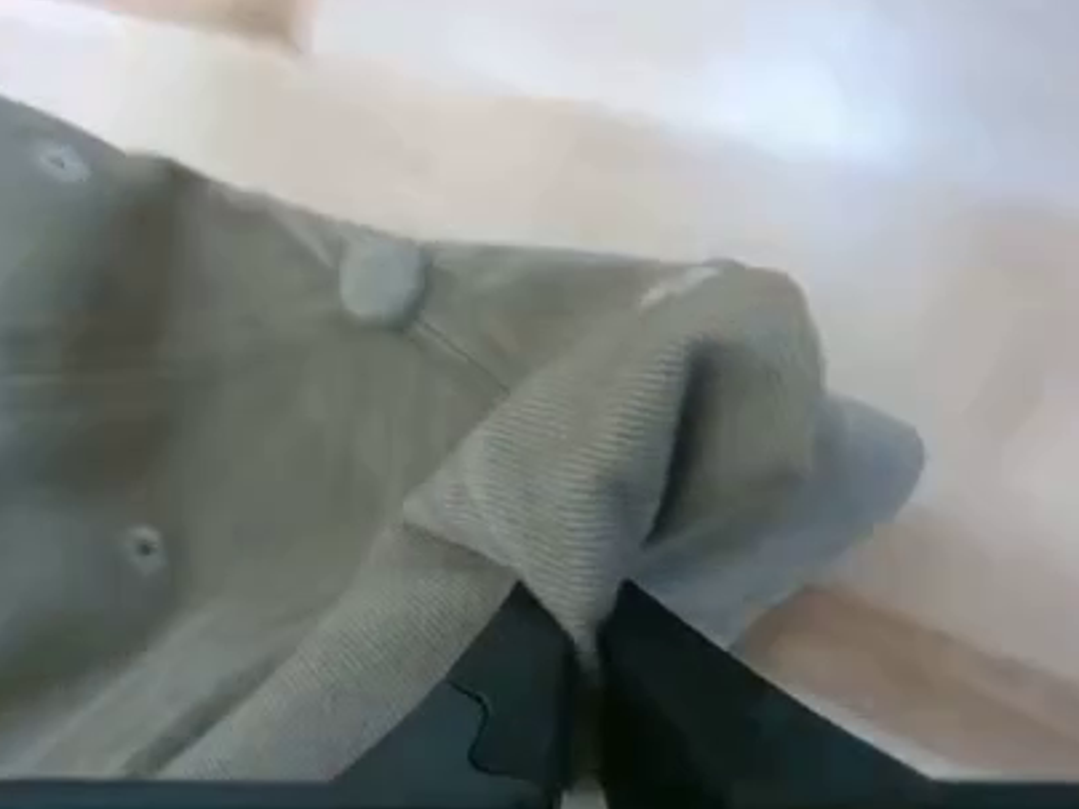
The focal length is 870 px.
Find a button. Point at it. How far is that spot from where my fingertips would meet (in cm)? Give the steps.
Where the fingertips would meet: at (575, 601), depth: about 10.9 cm
Button: at (377, 260), depth: about 15.7 cm
Forward = object depth - fingertip depth = 15.7 - 10.9 = 4.8 cm
Right of the fingertips: about -3.1 cm
Down from the fingertips: about -5.4 cm
Total distance = sqrt(forward^2 + right^2 + down^2) = sqrt(4.8^2 + (-3.1)^2 + (-5.4)^2) = 7.9 cm
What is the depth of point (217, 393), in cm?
16.8
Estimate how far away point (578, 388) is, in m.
0.102
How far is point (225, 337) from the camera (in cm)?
16.8
